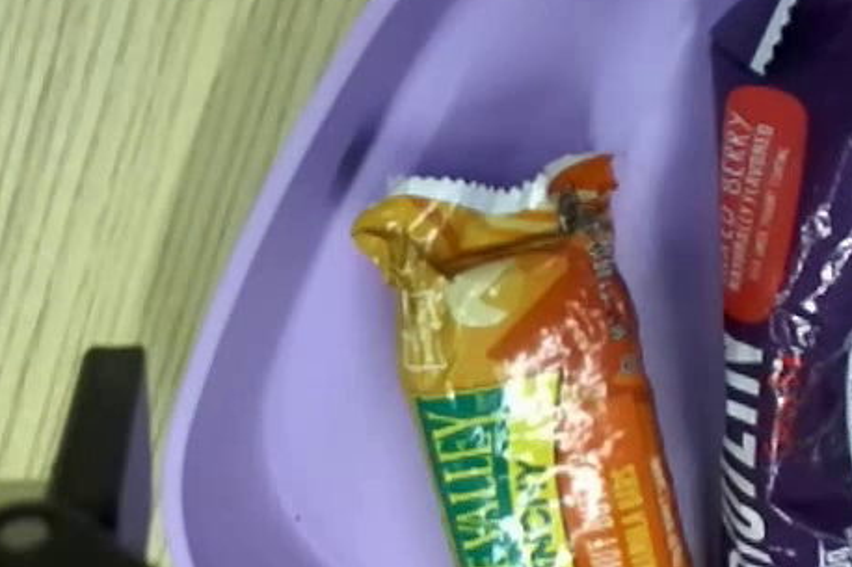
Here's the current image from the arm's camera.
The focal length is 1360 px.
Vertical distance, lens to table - 24 cm
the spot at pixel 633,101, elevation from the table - 0 cm
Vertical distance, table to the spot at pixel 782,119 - 3 cm
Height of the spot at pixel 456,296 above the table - 3 cm
